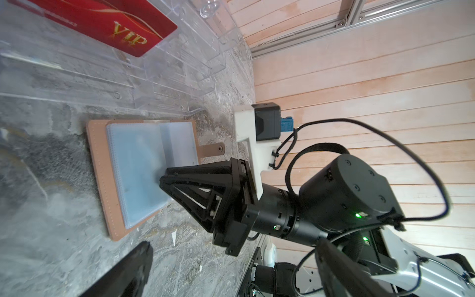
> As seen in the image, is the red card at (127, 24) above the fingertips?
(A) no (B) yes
B
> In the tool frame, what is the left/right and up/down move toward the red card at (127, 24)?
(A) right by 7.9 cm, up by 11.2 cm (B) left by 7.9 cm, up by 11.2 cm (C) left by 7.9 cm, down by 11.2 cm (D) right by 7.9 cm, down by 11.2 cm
B
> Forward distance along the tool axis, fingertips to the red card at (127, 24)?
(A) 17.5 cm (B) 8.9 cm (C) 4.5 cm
B
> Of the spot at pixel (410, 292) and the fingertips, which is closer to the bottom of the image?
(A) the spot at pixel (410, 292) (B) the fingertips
A
